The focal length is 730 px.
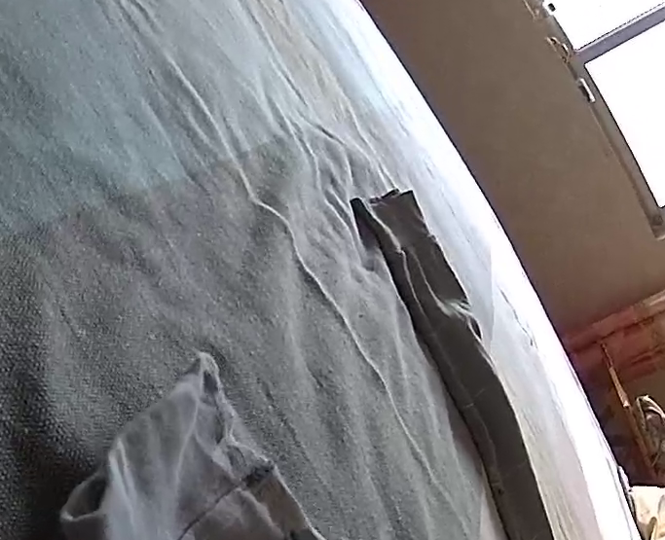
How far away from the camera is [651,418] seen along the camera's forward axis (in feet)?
6.57

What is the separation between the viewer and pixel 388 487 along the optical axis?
0.994 ft

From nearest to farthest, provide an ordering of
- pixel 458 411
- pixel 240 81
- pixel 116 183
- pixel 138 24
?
pixel 116 183 → pixel 138 24 → pixel 240 81 → pixel 458 411

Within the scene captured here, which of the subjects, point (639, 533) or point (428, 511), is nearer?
point (428, 511)

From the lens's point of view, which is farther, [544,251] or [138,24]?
[544,251]

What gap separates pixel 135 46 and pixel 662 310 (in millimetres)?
2524

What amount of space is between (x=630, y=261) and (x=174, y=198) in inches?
102.05

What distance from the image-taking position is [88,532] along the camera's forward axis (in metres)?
0.13

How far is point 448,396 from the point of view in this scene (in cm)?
46.0

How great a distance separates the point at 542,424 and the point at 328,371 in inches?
19.99

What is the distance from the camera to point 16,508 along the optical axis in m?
0.14

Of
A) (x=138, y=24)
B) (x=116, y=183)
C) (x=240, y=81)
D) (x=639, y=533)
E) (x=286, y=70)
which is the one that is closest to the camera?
(x=116, y=183)

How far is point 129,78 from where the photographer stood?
0.29m

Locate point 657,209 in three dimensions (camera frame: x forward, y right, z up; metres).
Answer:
(2.564, 1.241, 0.259)

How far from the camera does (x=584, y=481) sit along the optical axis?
0.89 m

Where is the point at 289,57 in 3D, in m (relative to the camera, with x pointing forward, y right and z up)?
(0.545, -0.028, 0.164)

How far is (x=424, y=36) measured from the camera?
97.83 inches

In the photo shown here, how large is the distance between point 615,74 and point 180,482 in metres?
2.73

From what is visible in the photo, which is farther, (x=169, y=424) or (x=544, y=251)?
(x=544, y=251)

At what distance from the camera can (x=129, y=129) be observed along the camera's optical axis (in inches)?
10.48

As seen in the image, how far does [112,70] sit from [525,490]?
360 mm

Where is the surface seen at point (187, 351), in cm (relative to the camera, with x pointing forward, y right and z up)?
(22.3, -4.5, -2.5)

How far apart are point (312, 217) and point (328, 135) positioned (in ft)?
0.47
